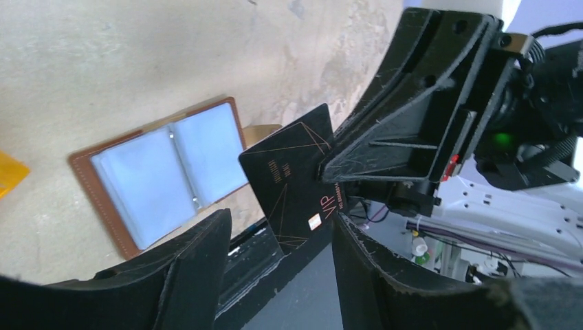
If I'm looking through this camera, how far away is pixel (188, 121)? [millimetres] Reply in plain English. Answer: From where the picture was taken, pixel (188, 121) is about 281 millimetres away.
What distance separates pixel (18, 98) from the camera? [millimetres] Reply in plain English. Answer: Pixel (18, 98) lies at roughly 193 millimetres from the camera.
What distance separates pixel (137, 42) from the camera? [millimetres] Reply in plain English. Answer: Pixel (137, 42) has a depth from the camera of 242 millimetres.
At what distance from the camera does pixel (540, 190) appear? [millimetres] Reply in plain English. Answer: Pixel (540, 190) sits 284 millimetres from the camera.
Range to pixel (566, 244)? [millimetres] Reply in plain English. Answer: Pixel (566, 244) is at a depth of 373 millimetres.
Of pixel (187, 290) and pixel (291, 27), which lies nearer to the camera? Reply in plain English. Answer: Of pixel (187, 290) and pixel (291, 27), the one in front from the camera's view is pixel (187, 290).
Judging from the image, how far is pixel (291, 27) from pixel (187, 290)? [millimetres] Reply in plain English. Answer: A string stretched from pixel (291, 27) to pixel (187, 290) would measure 362 millimetres.
